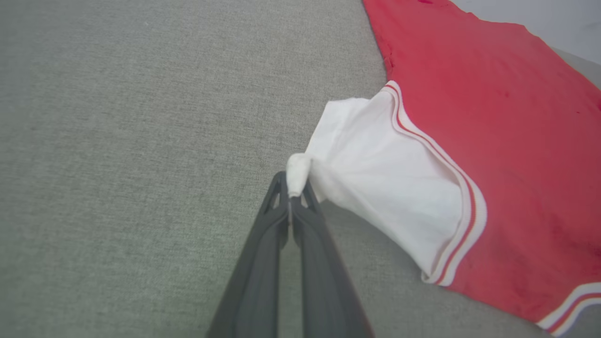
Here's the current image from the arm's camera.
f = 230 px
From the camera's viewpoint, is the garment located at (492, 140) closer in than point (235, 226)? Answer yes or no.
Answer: No.
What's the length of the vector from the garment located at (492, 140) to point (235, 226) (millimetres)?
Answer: 229mm.
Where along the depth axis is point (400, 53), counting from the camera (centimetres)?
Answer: 23.5cm.
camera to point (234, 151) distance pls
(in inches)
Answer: 5.9in.
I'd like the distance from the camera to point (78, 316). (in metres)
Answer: 0.104m.
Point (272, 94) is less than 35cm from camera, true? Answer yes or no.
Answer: Yes.
